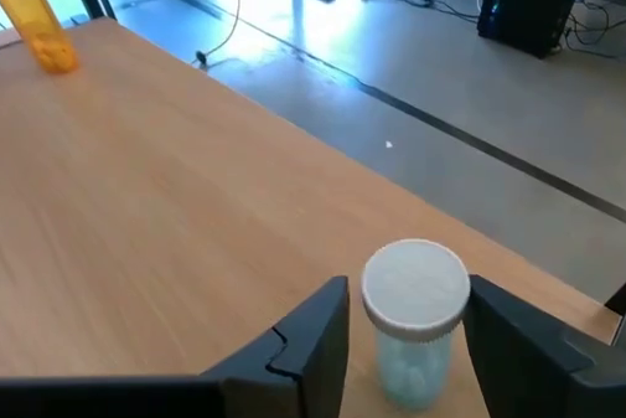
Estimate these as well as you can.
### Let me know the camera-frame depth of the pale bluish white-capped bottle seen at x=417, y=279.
Estimated at 9.5 cm.

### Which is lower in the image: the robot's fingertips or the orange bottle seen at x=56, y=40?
The robot's fingertips are lower in the image.

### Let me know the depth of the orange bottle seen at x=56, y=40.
Estimated at 24.5 cm.

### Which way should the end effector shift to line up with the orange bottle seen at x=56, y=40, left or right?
From what I can see, left.

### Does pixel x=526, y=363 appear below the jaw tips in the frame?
Yes.

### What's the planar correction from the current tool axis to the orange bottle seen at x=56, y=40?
It's 20.8 cm to the left and 7.5 cm up in the gripper's frame.

